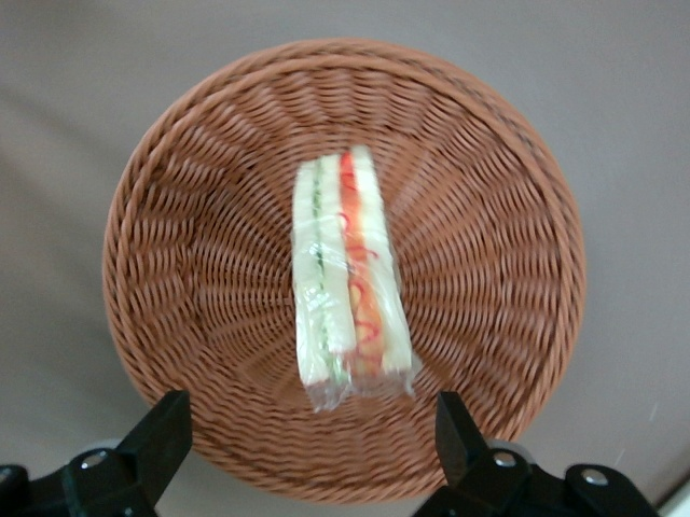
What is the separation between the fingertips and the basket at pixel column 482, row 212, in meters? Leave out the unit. 0.18
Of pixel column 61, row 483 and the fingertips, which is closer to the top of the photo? the fingertips
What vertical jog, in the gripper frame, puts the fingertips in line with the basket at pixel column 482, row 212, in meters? up: 0.07
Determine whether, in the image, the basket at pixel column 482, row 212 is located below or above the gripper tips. above
